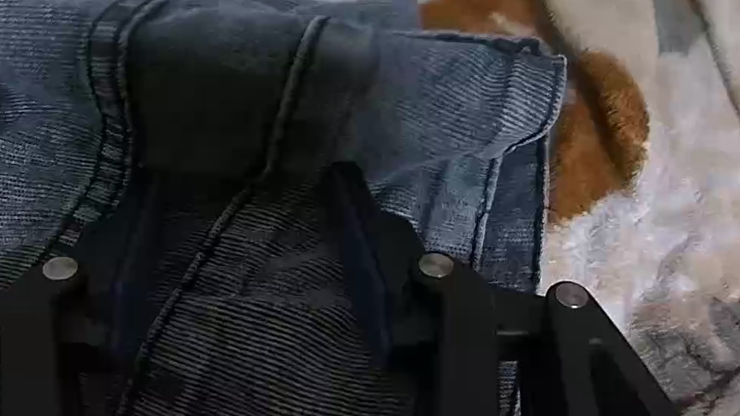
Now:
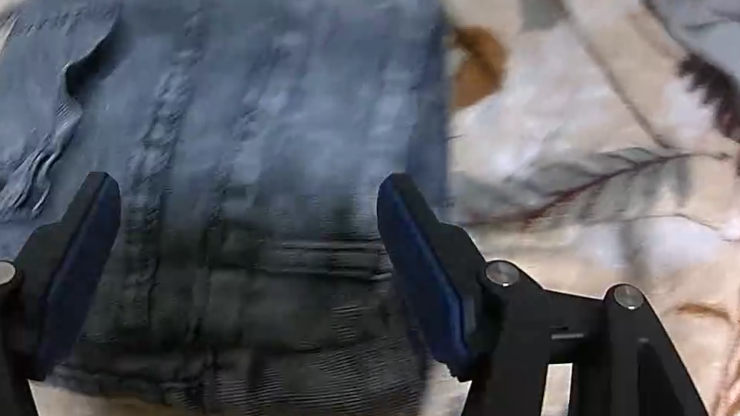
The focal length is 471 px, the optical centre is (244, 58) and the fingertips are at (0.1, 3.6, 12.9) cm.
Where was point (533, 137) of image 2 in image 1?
[650, 260]
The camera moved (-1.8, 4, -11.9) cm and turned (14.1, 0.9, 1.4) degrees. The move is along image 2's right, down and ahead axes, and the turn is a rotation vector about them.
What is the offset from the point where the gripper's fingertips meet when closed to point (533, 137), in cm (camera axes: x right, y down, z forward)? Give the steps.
Same point in image 1: (650, 260)
Lens distortion: too large to triangulate
Estimated depth ≈ 19.1 cm
Right of the camera ≈ 13.8 cm
Down from the camera ≈ 3.8 cm
Offset = (right, down, depth) - fingertips = (13.8, 3.8, 19.1) - (0.1, 3.6, 12.9) = (13.7, 0.2, 6.2) cm
Between the fingers? no
